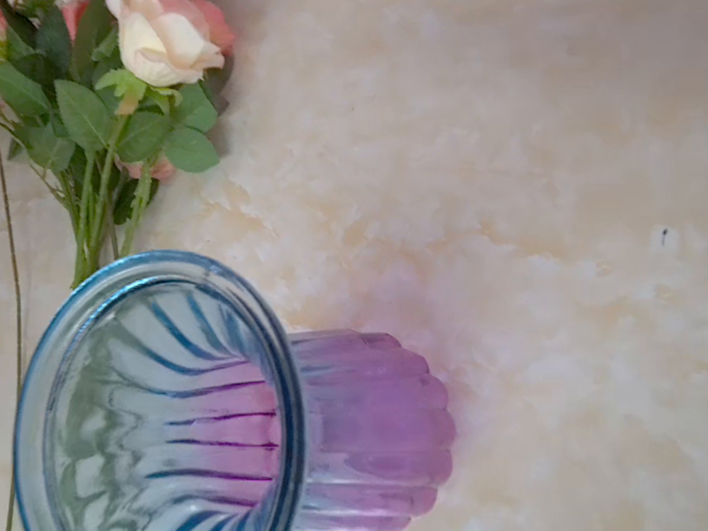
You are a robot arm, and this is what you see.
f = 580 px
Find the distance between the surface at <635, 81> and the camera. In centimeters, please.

I'd estimate 35.4 centimeters.

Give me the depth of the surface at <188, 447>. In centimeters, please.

About 19.6 centimeters from the camera.

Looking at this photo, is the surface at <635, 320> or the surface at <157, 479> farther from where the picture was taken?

Probably the surface at <635, 320>.

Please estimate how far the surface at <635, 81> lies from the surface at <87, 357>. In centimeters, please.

I get 31.9 centimeters.

